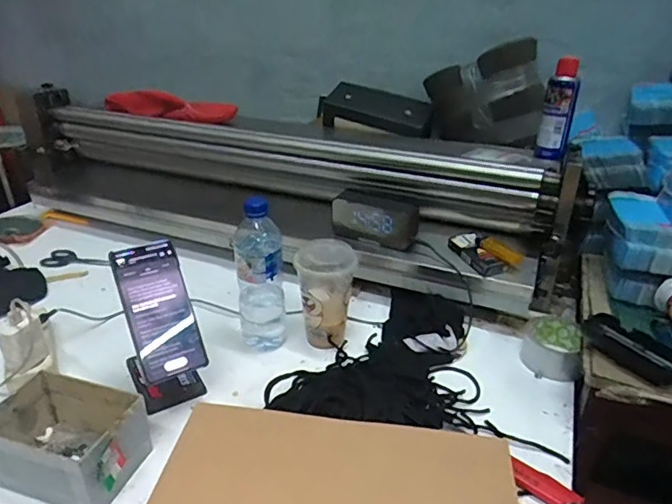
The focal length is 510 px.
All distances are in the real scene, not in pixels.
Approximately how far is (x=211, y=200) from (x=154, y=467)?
0.645 meters

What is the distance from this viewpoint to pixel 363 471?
1.614 feet

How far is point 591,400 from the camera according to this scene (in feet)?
1.908

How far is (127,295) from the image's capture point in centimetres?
59.9

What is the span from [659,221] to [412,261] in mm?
338

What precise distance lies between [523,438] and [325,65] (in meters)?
0.994

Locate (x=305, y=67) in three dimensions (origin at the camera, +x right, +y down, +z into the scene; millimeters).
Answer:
(-80, -477, 1321)

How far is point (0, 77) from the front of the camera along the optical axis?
1722mm

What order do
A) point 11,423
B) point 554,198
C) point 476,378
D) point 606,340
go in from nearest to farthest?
1. point 11,423
2. point 606,340
3. point 476,378
4. point 554,198

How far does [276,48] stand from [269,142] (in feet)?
1.660

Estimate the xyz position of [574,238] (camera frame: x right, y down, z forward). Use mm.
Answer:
(387, -22, 827)

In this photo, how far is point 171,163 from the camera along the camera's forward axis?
109.9 centimetres

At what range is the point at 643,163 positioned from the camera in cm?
78.6

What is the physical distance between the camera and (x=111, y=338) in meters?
0.760

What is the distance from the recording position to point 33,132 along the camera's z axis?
3.733ft

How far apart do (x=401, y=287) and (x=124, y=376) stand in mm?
429

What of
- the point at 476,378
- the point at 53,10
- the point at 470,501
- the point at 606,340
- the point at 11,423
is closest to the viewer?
the point at 470,501

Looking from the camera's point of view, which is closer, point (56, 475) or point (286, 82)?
point (56, 475)

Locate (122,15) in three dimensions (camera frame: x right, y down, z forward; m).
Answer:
(-0.629, -0.695, 1.502)

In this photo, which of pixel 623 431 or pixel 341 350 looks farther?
pixel 341 350

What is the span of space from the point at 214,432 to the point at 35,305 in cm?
48.3

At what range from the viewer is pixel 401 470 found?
0.493 m

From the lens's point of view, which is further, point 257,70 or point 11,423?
point 257,70
